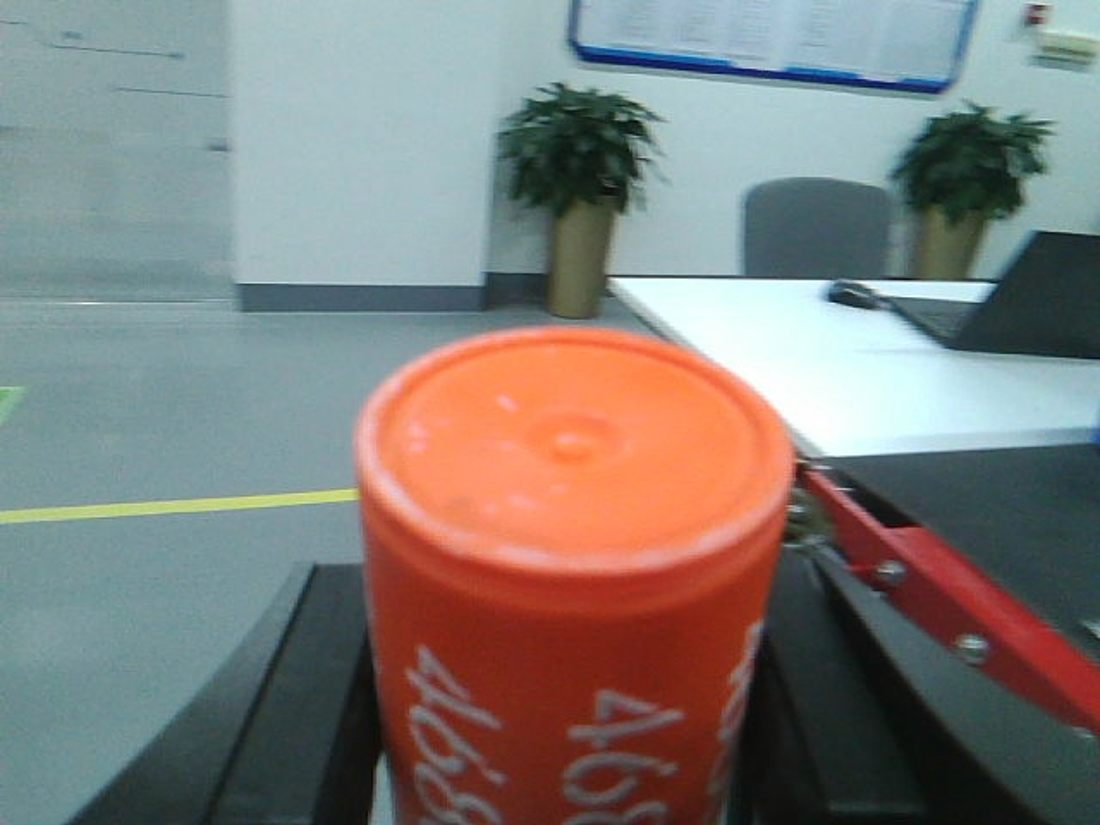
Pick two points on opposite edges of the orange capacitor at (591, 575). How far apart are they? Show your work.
Physical size ~ 4.0 cm
Edges: (366, 575), (772, 575)
Size in the image = 772 - 366 = 406 px
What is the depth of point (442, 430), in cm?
8.7
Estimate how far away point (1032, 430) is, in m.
1.027
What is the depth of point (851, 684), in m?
0.087
